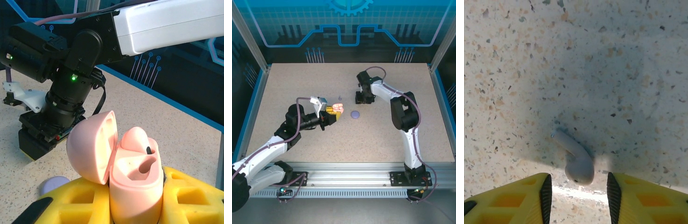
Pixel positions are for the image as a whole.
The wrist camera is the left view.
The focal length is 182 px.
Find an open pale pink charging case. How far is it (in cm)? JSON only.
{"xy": [135, 174], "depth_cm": 7.2}
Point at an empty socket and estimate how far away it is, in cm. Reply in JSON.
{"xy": [147, 165], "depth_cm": 7.7}
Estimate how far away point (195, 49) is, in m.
0.667
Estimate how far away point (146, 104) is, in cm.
66.4
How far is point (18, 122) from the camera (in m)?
0.421
